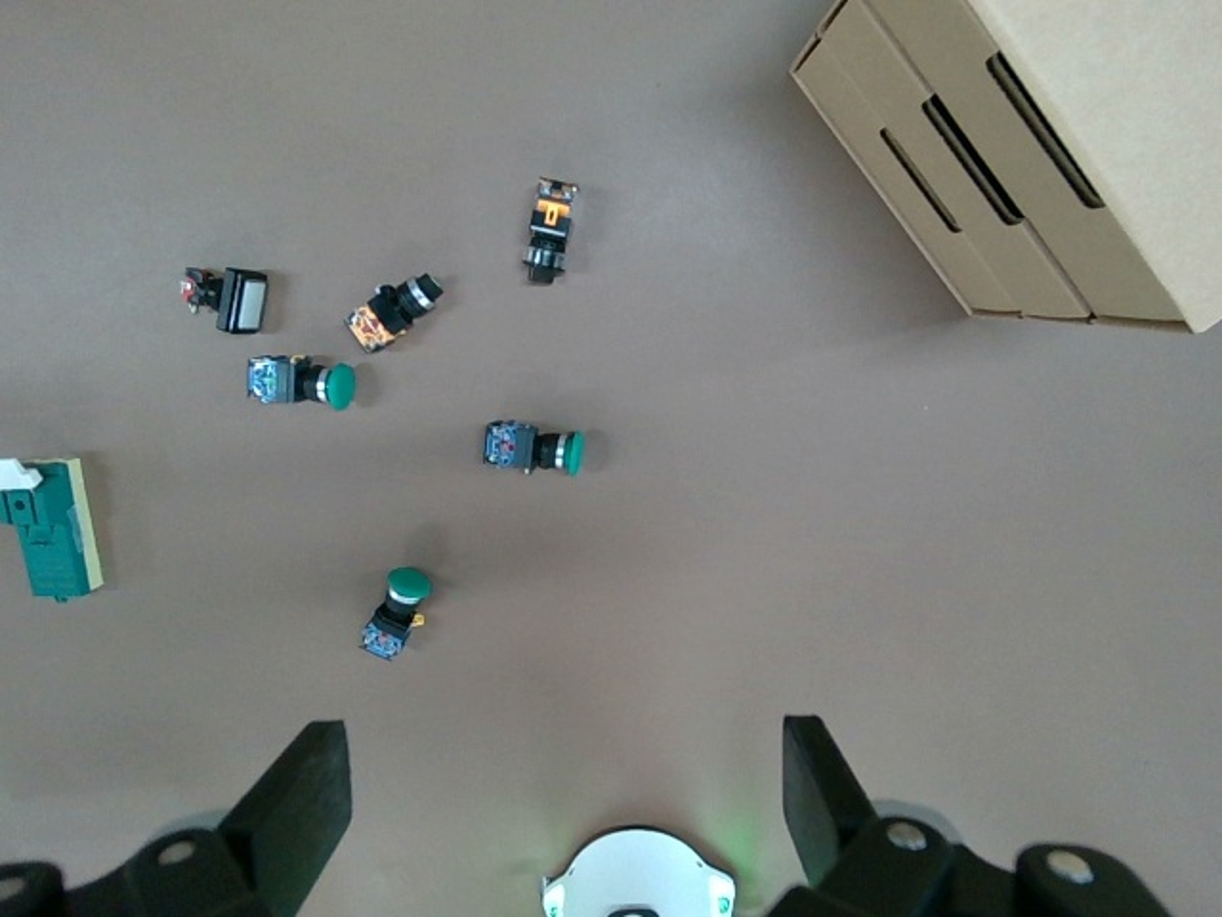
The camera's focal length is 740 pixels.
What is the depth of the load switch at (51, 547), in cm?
64.2
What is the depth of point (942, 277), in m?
0.59
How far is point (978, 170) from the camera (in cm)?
42.1
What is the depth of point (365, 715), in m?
0.70
